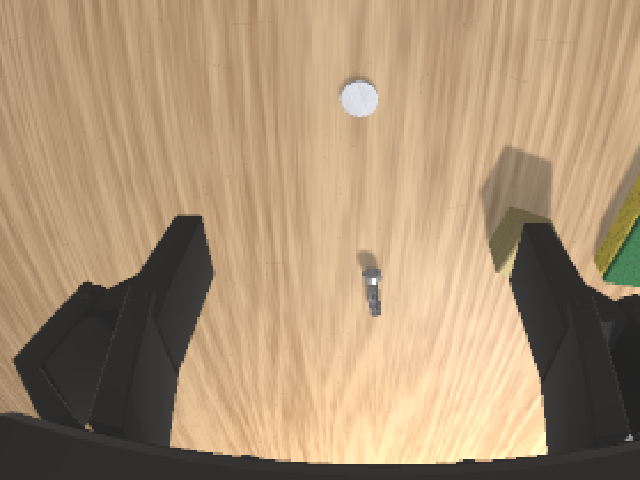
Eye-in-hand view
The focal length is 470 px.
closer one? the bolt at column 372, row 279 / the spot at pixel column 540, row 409 bolt at column 372, row 279
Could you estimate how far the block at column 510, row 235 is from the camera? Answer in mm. 272
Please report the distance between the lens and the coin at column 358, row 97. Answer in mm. 247
